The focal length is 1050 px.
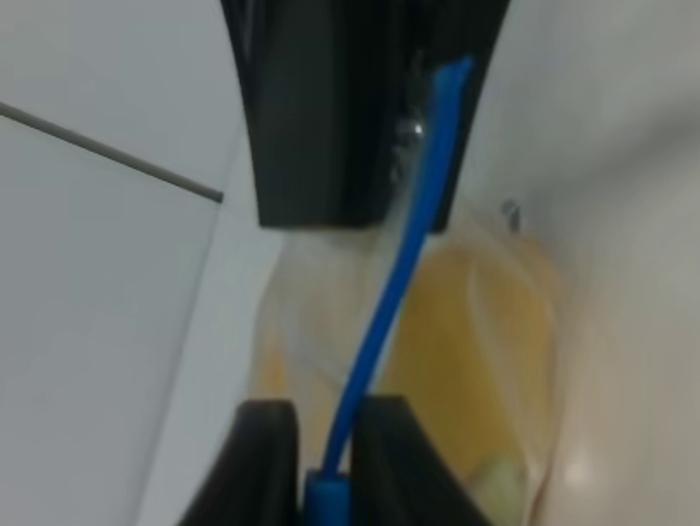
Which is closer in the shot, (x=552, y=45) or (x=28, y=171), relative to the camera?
(x=552, y=45)

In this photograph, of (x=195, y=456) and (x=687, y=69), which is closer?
(x=687, y=69)

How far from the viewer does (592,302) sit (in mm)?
351

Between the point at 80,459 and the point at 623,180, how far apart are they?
1.217 ft

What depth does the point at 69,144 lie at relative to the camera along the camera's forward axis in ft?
1.989

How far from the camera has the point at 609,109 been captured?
37.5 cm

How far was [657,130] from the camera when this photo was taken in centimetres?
35.0

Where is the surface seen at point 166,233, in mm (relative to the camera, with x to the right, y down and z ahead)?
(-113, -18, 638)

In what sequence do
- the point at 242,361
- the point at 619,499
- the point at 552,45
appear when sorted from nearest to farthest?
the point at 619,499 < the point at 552,45 < the point at 242,361

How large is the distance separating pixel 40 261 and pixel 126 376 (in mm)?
85

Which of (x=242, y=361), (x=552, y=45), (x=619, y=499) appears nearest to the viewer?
(x=619, y=499)

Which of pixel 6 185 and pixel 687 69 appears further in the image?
pixel 6 185

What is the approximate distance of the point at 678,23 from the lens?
1.177 ft

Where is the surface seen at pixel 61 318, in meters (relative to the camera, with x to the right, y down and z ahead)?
(-0.166, 0.032, 0.597)

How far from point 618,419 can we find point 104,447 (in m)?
0.364

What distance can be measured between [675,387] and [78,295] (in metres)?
0.385

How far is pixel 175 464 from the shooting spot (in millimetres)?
601

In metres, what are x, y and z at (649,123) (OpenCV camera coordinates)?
(0.099, -0.047, 0.354)

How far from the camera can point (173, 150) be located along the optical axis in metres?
0.643

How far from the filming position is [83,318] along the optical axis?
0.604 meters

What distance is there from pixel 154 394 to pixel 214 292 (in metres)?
0.070

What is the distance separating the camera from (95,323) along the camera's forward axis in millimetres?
608

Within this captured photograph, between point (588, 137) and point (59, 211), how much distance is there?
0.336 meters
